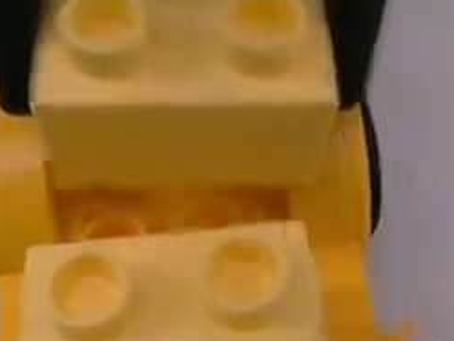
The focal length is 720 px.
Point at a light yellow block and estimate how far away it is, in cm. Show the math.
Location: (185, 72)
Edges: (41, 31), (327, 31)
Size in pixels = 327 - 41 = 286 px
Real size ≈ 3.2 cm
Distance from the camera = focal length × real size / size in pixels = 720 × 3.2 / 286 = 8.1 cm
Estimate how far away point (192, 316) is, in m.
0.075
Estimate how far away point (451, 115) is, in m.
0.138
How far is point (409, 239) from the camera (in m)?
0.123
